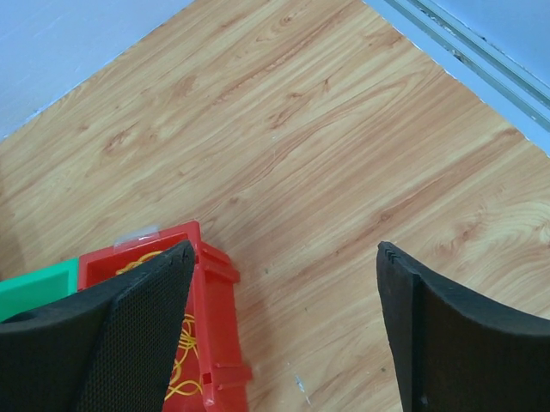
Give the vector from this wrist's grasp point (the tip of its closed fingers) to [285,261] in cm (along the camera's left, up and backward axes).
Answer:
(-0.6, -3.5, -20.8)

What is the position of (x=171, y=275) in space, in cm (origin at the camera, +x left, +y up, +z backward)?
(3.4, -2.3, -12.5)

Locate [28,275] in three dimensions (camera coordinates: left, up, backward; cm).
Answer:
(22.7, -6.5, -35.6)

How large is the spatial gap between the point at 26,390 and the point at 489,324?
81 millimetres

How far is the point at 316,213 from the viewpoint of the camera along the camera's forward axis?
0.364 meters

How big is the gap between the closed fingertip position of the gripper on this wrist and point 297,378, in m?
0.210

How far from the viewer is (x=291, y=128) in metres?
0.411

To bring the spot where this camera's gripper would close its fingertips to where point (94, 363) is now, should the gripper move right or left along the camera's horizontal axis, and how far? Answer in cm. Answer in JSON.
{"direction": "left", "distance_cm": 4.2}

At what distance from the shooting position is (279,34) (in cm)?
47.1

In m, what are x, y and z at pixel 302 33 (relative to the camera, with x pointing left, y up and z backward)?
(-0.035, 0.217, -0.459)

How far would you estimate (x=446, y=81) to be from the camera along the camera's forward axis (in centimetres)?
36.5

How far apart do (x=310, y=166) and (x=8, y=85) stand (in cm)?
45.1

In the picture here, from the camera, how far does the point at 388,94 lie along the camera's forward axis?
0.384 metres

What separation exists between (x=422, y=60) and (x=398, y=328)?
354 mm

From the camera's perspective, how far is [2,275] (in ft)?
1.581

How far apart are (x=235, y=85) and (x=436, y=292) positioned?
0.423m

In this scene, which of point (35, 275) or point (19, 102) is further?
point (19, 102)

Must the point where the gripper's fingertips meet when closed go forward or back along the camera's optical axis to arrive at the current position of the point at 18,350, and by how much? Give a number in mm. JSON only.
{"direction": "back", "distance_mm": 90}

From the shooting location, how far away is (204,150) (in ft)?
1.456

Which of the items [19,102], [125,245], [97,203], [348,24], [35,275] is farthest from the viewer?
[19,102]

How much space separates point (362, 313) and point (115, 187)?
13.18 inches

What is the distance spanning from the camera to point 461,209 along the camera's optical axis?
31.6 cm

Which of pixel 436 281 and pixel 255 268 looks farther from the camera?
pixel 255 268

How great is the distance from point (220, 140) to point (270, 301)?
20.0 centimetres

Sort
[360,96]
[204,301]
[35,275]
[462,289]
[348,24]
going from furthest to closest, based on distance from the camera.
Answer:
[348,24] > [360,96] > [35,275] > [204,301] > [462,289]

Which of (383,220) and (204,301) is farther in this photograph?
(383,220)

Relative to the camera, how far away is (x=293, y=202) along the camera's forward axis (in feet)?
1.236
